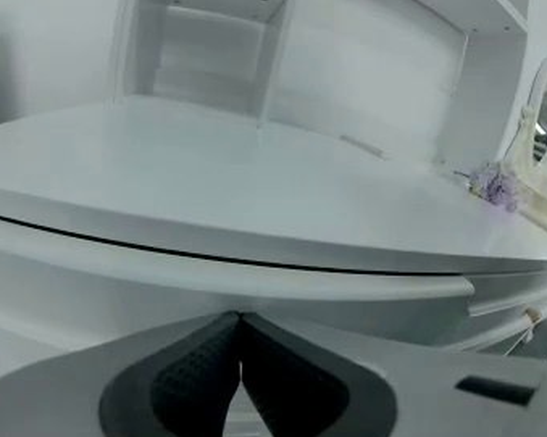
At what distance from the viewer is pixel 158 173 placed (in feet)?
0.445

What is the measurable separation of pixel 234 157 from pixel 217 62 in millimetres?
499

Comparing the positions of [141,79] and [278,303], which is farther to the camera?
[141,79]

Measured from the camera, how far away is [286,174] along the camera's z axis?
19.5 centimetres

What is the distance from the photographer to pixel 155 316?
10.9cm

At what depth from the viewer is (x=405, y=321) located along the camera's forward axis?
154 millimetres

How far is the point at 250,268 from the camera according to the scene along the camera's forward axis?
116 mm

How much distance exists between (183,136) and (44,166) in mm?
135

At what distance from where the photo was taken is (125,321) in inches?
4.20

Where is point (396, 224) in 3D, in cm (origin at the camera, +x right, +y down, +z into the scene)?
(8.6, 0.5, 16.5)

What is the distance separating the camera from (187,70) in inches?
21.00

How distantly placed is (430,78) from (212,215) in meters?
0.922

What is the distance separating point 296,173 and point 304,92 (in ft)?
1.738

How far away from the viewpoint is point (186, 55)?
0.514 m

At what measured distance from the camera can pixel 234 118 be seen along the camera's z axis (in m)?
0.410

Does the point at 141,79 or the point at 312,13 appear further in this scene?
the point at 312,13

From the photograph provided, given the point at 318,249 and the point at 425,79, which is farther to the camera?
the point at 425,79

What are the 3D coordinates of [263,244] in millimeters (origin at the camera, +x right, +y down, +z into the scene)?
(-4, 12, 110)

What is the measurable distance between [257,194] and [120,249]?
0.275 feet

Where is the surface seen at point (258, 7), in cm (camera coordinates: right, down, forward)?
(-1.5, -43.4, 39.7)

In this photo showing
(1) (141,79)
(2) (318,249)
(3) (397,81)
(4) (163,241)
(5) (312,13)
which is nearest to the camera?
(4) (163,241)

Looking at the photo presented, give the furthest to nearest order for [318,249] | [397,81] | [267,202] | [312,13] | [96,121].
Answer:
[397,81], [312,13], [96,121], [267,202], [318,249]

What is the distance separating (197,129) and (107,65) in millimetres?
510
